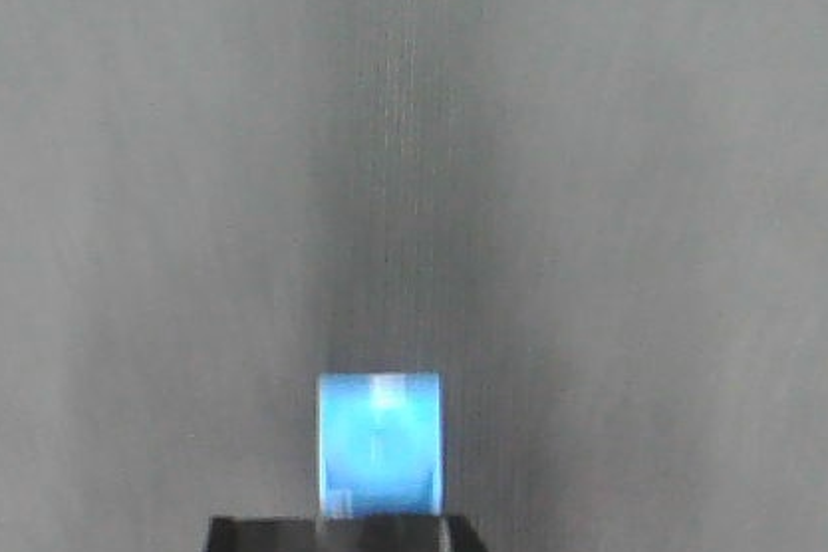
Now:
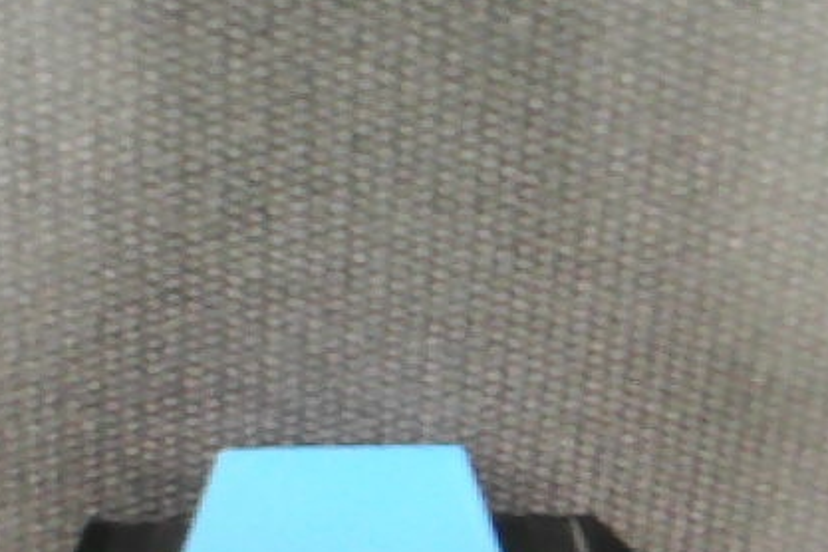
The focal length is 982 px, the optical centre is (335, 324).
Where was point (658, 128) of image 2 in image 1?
[528, 270]
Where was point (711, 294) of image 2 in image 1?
[554, 334]
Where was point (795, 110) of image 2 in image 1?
[579, 265]
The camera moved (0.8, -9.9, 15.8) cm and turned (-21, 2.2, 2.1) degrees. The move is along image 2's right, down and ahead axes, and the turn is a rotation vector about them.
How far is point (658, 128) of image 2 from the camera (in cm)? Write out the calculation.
Same point in image 1: (528, 270)
Lens distortion: small
Without the rotation = (528, 270) rotated by (21, -2.2, -2.1) degrees = (496, -122)
Shift in y = -122 - 128 = -250 px
Pixels from centre = -122 - 324 = -446 px
Depth = (focal length × move down - pixels from centre × move ahead) / shift = (982 × (-9.9) - (-446) × 15.8) / (-250) = (-9721.8 - (-7046.8)) / (-250) = -2675 / (-250) = 10.7 cm
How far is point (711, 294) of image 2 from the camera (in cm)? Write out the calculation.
Same point in image 1: (554, 334)
Lens distortion: small
Without the rotation = (554, 334) rotated by (21, -2.2, -2.1) degrees = (521, -48)
Shift in y = -48 - 294 = -342 px
Pixels from centre = -48 - 324 = -372 px
Depth = (focal length × move down - pixels from centre × move ahead) / shift = (982 × (-9.9) - (-372) × 15.8) / (-342) = (-9721.8 - (-5877.6)) / (-342) = -3844.2 / (-342) = 11.2 cm
